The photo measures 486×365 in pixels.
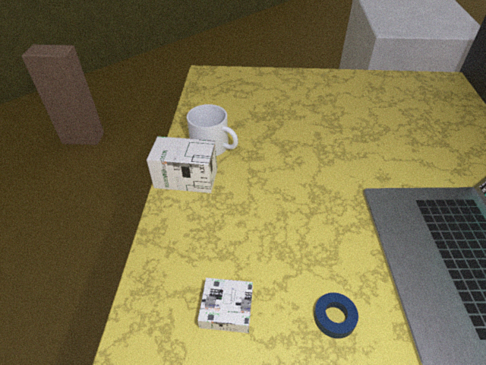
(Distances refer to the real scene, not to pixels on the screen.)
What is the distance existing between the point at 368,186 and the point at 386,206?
2.61 inches

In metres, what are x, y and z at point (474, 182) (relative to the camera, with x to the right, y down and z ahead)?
(0.477, 0.001, 0.740)

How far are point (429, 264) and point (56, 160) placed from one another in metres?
2.108

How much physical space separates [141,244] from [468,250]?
564 millimetres

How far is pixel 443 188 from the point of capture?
2.340ft

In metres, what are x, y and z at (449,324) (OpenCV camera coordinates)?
(0.300, 0.206, 0.522)

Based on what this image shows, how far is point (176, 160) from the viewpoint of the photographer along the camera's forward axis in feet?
2.215

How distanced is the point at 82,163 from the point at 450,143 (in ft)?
6.292

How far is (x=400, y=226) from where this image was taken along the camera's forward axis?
25.49 inches

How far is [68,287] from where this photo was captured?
1.558 meters

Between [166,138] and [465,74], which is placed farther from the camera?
[465,74]

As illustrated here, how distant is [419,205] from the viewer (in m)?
0.680

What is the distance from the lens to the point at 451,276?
22.65 inches

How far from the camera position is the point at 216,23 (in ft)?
11.373

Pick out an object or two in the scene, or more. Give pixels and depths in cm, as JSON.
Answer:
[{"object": "box", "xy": [183, 164], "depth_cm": 67.4}, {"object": "mug", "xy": [212, 133], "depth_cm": 75.5}]

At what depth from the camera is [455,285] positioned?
1.853ft

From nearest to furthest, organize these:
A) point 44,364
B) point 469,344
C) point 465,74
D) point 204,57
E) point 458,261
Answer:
point 469,344 < point 458,261 < point 465,74 < point 44,364 < point 204,57

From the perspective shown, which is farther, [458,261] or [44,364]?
[44,364]
